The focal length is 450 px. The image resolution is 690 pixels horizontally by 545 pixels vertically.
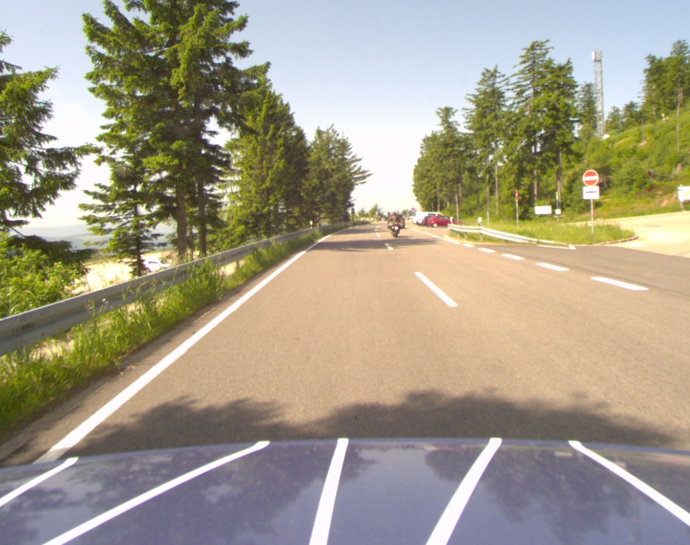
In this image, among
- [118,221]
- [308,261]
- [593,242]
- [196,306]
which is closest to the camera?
[196,306]

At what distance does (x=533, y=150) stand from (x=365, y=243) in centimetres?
3553

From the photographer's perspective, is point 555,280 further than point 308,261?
No

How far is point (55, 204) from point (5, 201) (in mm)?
985

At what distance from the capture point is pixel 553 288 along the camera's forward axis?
921 centimetres

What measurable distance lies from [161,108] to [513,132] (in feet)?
148

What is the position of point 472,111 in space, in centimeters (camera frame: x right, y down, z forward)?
(2073, -2621, 7075)

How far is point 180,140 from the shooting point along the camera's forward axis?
17.1 meters

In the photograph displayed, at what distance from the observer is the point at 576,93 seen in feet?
193

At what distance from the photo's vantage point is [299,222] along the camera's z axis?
46328 mm

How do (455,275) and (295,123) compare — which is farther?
(295,123)

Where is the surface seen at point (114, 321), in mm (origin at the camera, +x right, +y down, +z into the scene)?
(-2748, 560, 5502)

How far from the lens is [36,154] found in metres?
9.66

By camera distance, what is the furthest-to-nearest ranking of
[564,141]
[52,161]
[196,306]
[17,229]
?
[564,141], [17,229], [52,161], [196,306]

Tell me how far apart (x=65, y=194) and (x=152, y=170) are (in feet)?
18.4

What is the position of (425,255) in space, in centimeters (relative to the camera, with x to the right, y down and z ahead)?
(298, -68, 1670)

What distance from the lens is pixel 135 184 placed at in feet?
55.5

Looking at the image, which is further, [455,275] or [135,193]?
[135,193]

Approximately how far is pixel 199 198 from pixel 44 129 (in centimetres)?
1200

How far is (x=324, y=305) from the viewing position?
8343mm

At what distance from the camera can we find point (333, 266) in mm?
14165

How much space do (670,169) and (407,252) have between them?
144 feet

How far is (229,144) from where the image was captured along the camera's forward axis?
3473cm
